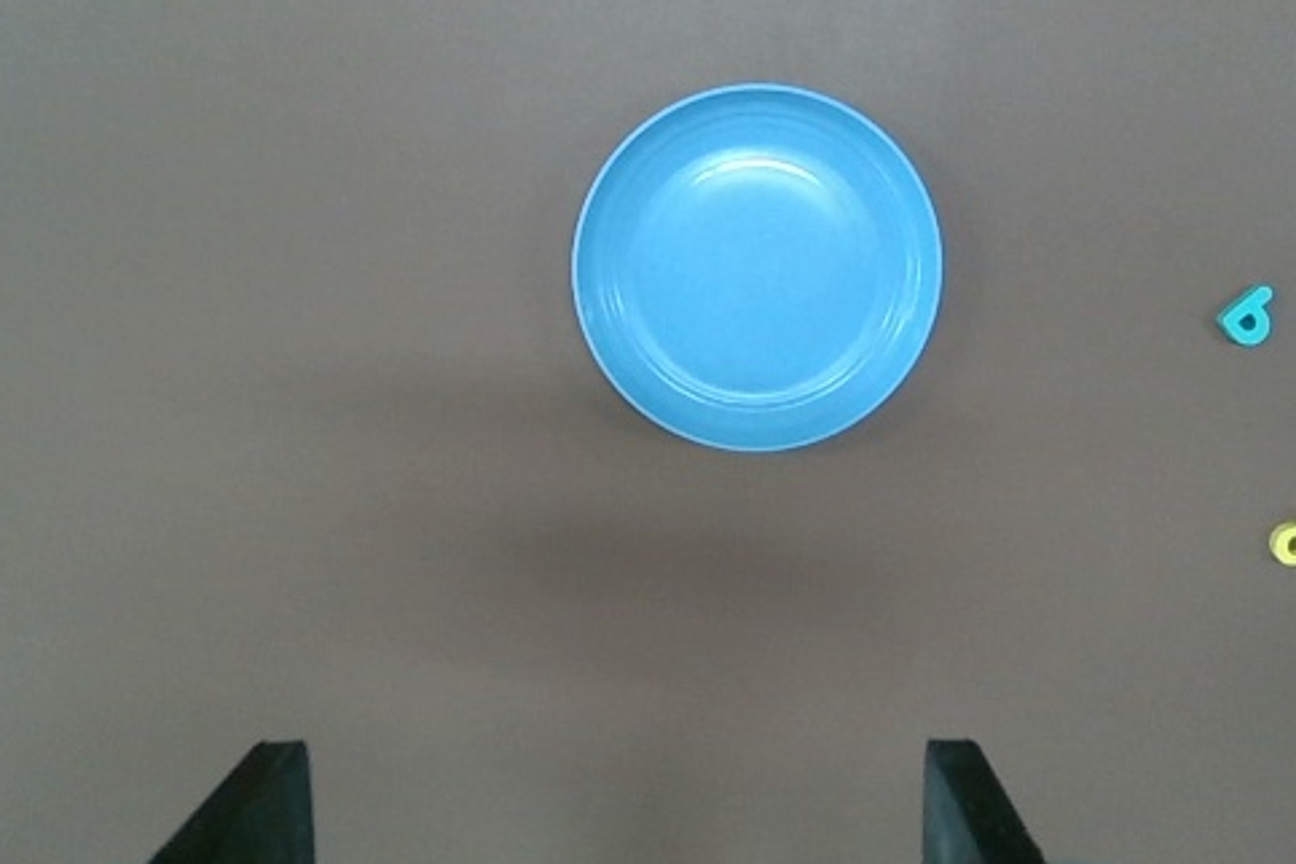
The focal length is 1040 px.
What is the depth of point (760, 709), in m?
0.628
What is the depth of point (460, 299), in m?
0.584
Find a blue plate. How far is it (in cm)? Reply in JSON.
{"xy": [760, 237], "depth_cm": 56.9}
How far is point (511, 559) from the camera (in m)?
0.612
